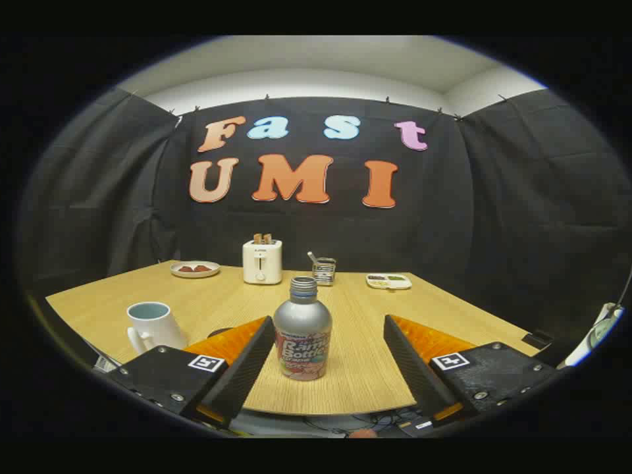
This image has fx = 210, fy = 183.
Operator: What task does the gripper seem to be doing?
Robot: The gripper seems to be reaching to grasp the silver bottle standing between its fingers.
Operator: Figure out the depth difference between the white toaster at (263, 261) and the closer silver bottle at (302, 330)
Robot: Roughly 47 cm.
Operator: I want to know how far the metal holder at (324, 270) is from the camera.
Robot: Roughly 69 cm.
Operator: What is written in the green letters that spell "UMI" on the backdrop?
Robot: The letters spelling "UMI" are orange tones, not green.
Operator: What depth does the camera see the small plate at (194, 268) at?
Robot: Roughly 75 cm.
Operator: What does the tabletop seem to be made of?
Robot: The tabletop seems to be made of light-coloured wood.
Operator: Is it the case that the wooden table at (357, 368) is closer to the camera than the white tray at (389, 281)?
Robot: Yes.
